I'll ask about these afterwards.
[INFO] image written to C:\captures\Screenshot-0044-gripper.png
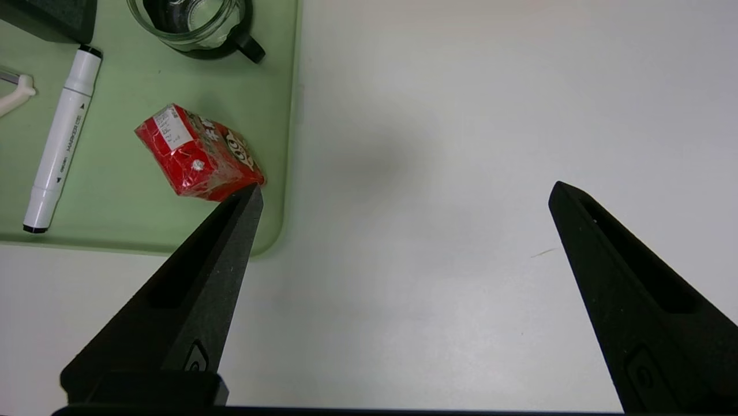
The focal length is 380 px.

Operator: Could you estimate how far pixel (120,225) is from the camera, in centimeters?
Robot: ~29.9 cm
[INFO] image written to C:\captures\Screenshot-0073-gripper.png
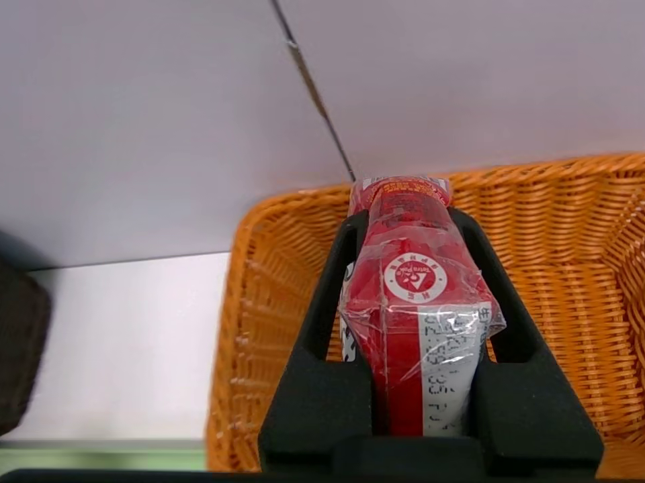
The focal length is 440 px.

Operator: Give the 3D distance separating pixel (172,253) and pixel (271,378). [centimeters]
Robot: ~19.5 cm
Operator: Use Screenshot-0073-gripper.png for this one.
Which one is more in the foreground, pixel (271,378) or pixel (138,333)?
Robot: Pixel (271,378)
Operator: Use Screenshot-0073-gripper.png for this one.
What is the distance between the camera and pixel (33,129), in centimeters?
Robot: ~26.7 cm
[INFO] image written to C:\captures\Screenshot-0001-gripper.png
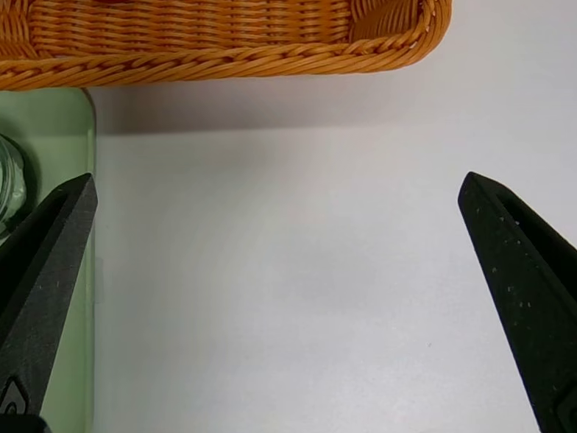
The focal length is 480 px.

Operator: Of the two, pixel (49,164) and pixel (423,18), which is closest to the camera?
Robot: Pixel (423,18)
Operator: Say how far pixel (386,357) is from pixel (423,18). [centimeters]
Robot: ~20.4 cm
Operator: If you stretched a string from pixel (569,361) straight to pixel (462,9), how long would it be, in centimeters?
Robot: ~33.1 cm
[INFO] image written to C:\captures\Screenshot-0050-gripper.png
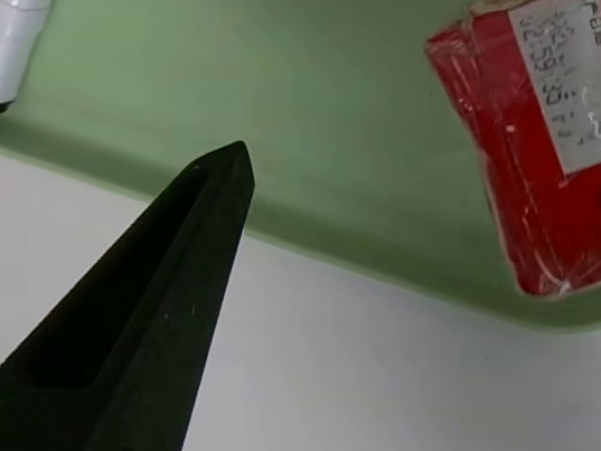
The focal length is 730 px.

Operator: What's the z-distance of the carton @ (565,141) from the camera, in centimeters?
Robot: ~10.1 cm
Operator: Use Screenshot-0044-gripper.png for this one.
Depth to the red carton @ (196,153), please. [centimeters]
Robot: ~20.6 cm
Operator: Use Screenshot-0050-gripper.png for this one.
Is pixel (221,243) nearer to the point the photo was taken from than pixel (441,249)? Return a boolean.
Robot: True
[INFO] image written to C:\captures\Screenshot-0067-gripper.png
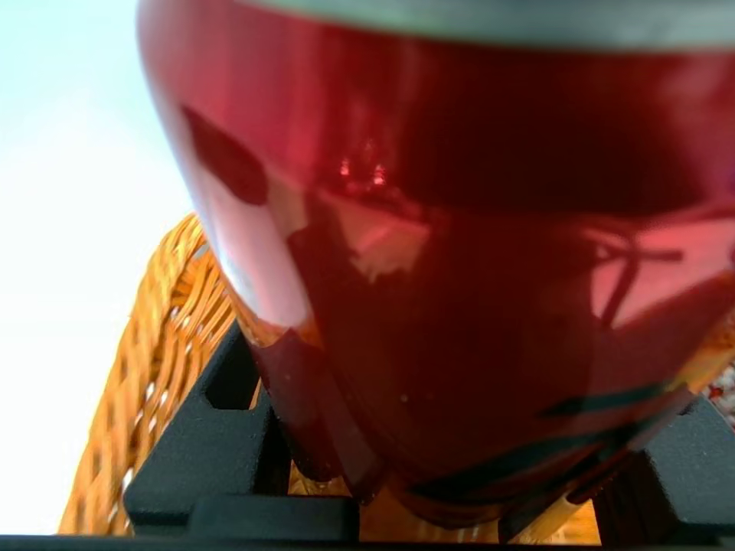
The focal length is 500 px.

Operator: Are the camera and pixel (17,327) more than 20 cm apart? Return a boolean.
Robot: True
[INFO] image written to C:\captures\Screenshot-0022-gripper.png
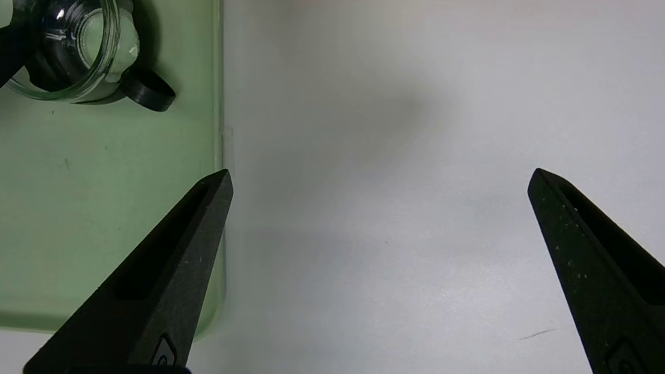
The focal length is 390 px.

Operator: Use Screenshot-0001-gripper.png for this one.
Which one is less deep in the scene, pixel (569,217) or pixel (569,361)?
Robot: Pixel (569,361)
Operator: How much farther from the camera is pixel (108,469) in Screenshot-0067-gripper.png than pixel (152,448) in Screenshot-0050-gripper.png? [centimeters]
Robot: 4.5 cm
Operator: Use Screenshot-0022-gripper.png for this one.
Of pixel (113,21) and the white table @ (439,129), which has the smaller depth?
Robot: Pixel (113,21)
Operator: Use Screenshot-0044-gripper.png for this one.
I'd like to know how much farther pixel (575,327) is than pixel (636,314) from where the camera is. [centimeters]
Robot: ~19.8 cm
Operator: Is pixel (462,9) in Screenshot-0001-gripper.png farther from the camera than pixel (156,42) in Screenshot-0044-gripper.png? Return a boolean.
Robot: True
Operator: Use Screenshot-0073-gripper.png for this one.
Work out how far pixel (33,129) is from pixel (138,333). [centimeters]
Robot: ~21.4 cm
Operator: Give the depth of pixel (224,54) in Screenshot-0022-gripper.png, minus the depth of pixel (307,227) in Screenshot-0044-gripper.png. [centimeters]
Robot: -4.8 cm
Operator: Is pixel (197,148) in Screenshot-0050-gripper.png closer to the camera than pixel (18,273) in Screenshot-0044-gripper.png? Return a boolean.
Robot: True
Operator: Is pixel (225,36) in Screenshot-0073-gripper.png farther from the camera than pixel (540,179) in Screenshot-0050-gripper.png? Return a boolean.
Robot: True
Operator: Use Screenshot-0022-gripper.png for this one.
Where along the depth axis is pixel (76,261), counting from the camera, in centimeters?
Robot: ~26.4 cm
